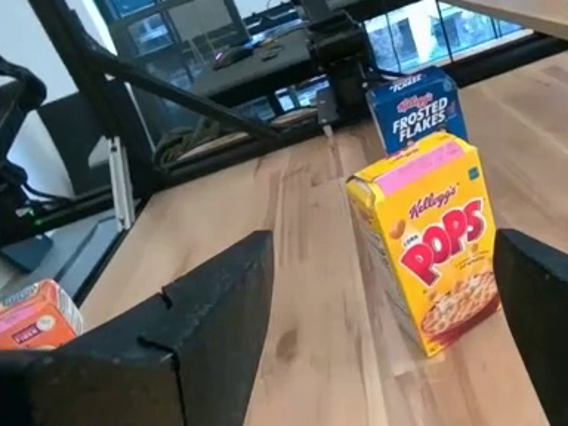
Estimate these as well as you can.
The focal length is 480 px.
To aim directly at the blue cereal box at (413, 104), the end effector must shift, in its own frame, down.
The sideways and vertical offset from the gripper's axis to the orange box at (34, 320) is 7.6 inches to the left and 5.0 inches down.
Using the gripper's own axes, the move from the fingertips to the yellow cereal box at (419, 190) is 1.2 inches to the right, 2.0 inches down and 6.0 inches forward.
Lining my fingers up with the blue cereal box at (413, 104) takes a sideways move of 1.9 inches to the right.
